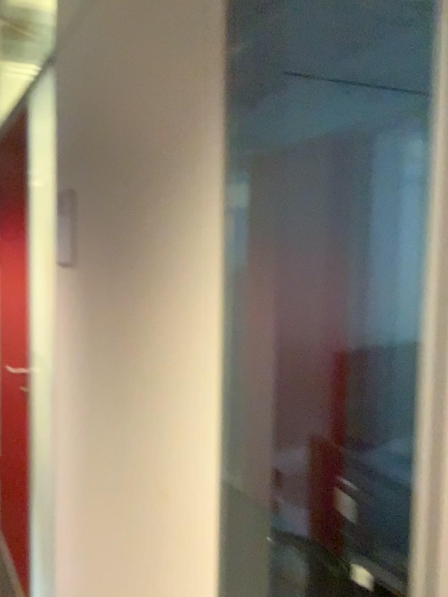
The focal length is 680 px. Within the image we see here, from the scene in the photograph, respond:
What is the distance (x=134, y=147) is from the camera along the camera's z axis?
5.04ft

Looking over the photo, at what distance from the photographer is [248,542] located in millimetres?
1071

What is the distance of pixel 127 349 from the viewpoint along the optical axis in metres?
1.57

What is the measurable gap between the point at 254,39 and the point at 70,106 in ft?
3.94

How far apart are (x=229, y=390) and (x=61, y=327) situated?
129 cm

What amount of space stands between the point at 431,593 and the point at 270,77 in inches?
29.4

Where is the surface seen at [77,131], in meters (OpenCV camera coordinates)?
(-0.44, -0.50, 2.06)

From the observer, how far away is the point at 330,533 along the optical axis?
1121mm

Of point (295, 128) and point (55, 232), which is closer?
point (295, 128)

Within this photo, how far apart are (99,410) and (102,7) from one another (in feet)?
3.52

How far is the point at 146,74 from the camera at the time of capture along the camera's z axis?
1.46m

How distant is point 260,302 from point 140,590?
80 cm

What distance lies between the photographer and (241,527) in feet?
3.54

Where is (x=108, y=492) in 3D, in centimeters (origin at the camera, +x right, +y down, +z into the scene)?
(-29, 49, 171)

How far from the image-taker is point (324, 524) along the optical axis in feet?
3.70

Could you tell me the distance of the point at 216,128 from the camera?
110 cm

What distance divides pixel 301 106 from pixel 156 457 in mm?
731

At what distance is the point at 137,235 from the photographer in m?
1.50

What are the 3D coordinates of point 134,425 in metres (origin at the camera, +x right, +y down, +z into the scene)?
(-0.20, 0.29, 1.52)
